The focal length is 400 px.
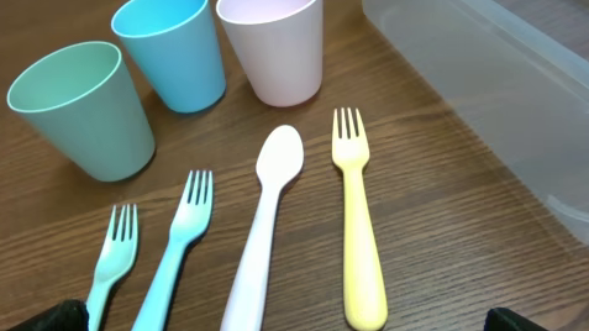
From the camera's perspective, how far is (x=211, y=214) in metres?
0.27

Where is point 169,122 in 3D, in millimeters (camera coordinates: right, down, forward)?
(-108, -37, 347)

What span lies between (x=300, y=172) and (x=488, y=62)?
0.13 metres

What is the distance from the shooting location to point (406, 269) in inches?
8.78

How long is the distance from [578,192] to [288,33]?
0.625 feet

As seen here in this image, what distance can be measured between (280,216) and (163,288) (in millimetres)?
83

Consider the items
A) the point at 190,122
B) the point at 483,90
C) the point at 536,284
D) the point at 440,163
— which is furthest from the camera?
the point at 190,122

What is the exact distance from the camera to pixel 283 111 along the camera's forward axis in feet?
1.08

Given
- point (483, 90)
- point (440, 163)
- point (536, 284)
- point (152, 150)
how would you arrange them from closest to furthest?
point (536, 284)
point (483, 90)
point (440, 163)
point (152, 150)

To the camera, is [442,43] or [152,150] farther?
[152,150]

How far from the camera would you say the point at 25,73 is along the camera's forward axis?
27.6 cm

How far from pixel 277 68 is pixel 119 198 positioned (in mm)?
152

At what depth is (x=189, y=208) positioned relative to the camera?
0.27 metres

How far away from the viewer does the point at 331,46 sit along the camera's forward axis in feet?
1.25

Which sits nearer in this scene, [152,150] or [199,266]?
[199,266]

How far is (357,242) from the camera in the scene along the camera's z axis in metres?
0.23

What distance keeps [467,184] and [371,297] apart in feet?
0.33

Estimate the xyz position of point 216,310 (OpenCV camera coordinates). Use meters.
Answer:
(-0.045, 0.083, 0.226)

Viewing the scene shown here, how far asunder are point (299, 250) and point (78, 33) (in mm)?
430

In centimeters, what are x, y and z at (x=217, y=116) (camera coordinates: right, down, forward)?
(-6.5, -4.1, 34.1)

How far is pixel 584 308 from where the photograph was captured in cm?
19.5

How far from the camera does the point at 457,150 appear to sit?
0.27 metres

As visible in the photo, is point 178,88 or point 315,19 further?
point 178,88
